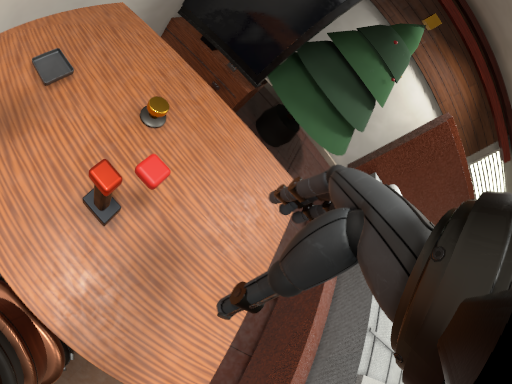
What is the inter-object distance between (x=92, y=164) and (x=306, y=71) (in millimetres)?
1600

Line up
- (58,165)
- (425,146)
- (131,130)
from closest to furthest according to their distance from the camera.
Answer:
1. (58,165)
2. (131,130)
3. (425,146)

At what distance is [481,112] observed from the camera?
1.587 metres

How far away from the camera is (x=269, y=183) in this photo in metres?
0.843

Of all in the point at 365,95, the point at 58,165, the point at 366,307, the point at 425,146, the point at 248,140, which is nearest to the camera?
the point at 58,165

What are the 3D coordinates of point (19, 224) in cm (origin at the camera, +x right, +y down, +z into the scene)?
(-50.5, 6.9, 26.4)

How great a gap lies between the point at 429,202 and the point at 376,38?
1900 mm

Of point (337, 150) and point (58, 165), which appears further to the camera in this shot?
point (337, 150)

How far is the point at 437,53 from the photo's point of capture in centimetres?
153.5

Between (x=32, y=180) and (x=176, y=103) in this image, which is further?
(x=176, y=103)

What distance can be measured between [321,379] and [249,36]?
2.223 metres

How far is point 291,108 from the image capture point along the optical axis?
152.7cm

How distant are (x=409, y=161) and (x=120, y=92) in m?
2.428

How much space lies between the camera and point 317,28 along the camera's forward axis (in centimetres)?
108.6

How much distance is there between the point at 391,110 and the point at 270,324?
2.758 metres

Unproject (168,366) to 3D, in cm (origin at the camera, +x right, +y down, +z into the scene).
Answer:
(-20.4, 40.7, 36.6)

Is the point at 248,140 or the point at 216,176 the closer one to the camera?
the point at 216,176

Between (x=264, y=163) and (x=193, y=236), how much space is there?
1.437 feet

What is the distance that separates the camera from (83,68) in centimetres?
46.7

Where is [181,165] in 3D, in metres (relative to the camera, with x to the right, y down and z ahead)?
(-0.218, -0.078, 0.612)

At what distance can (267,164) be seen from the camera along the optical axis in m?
0.880

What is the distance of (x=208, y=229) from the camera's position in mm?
595

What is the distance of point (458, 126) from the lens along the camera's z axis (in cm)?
188.3
